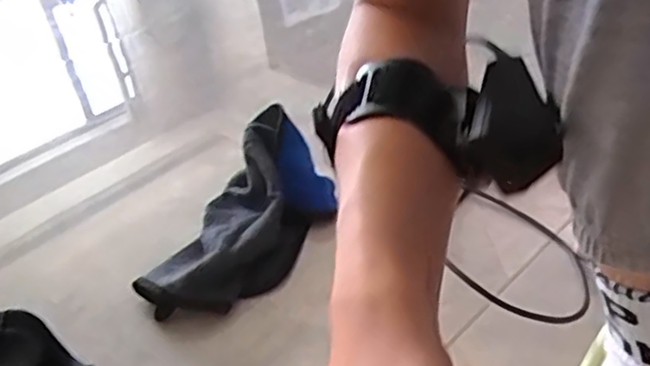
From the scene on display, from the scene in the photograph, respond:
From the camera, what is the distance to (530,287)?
1.737ft

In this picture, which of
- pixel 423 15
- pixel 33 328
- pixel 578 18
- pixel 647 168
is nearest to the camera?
pixel 578 18

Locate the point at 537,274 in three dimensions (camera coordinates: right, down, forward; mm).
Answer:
(179, 77, 538)

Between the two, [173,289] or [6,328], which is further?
[173,289]

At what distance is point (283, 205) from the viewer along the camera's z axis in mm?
588

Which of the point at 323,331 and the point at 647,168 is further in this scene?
the point at 323,331

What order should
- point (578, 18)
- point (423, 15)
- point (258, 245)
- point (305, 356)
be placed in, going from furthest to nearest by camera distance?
1. point (258, 245)
2. point (305, 356)
3. point (423, 15)
4. point (578, 18)

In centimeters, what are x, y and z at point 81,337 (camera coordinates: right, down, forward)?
(-20.1, 12.8, 52.7)

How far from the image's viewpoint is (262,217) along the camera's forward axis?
0.574 metres

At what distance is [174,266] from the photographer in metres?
0.560

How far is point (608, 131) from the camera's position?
236 millimetres

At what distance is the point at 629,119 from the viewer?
22.5 centimetres

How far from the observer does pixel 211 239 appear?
1.853ft

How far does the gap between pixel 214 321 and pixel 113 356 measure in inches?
3.29

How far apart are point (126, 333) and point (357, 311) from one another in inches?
15.14

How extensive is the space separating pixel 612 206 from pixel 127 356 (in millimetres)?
388

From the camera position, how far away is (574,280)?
0.525 metres

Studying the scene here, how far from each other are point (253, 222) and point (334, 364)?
39.0cm

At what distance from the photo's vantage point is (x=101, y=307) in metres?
0.558

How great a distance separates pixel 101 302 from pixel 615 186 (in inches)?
17.88

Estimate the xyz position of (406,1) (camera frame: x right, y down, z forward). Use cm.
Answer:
(3.9, -8.6, 30.2)

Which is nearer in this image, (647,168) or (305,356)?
(647,168)

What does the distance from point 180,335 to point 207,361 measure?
40mm
